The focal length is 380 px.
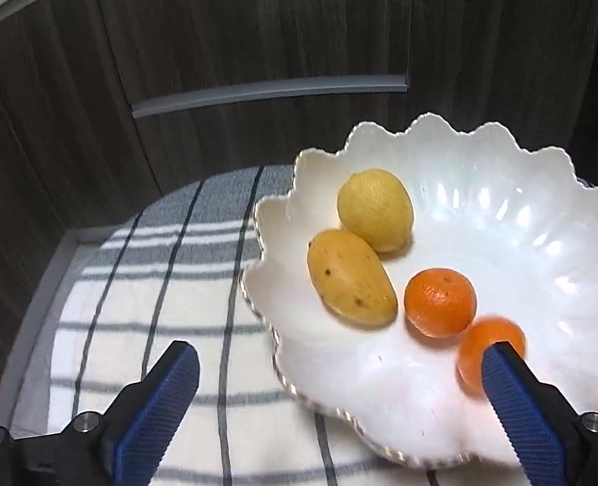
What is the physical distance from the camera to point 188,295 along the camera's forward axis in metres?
0.293

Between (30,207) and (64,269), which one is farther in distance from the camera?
(64,269)

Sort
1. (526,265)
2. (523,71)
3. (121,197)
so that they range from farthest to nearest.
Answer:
(121,197) > (523,71) > (526,265)

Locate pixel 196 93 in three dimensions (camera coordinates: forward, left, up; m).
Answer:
(0.713, 0.217, 0.306)

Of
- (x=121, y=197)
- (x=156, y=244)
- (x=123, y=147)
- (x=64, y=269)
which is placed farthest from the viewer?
(x=64, y=269)

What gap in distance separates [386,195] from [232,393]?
171 mm

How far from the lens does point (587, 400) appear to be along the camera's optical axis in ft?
0.500

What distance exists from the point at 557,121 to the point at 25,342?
56.95 inches

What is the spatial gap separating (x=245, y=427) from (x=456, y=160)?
0.895 feet

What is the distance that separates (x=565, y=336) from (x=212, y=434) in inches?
9.87

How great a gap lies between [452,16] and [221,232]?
578mm

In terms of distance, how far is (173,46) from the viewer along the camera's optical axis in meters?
0.633

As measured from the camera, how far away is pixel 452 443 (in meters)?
0.164

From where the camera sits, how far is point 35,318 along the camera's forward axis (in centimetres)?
84.6

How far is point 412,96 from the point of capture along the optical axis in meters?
0.690

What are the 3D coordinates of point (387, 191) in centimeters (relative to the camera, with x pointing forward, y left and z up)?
(25.8, -6.2, 3.7)

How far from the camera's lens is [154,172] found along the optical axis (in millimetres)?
856

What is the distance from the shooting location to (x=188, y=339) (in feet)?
0.866

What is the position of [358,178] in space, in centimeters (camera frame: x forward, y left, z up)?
(26.6, -4.3, 4.7)

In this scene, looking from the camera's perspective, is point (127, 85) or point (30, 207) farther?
point (30, 207)

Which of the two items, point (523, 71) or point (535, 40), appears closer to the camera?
point (535, 40)

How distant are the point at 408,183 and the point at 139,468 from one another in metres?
0.297

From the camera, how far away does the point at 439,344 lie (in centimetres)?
23.1
